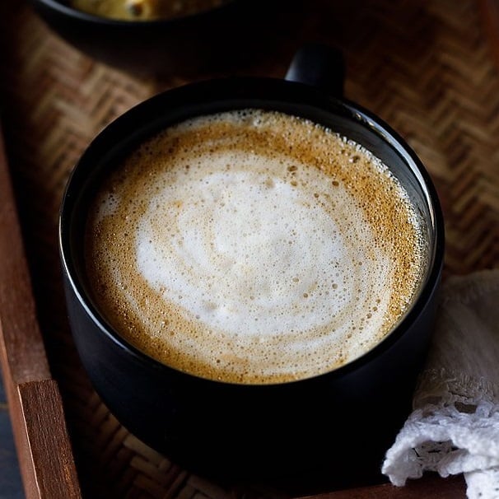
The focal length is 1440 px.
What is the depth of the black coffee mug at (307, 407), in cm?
37.5
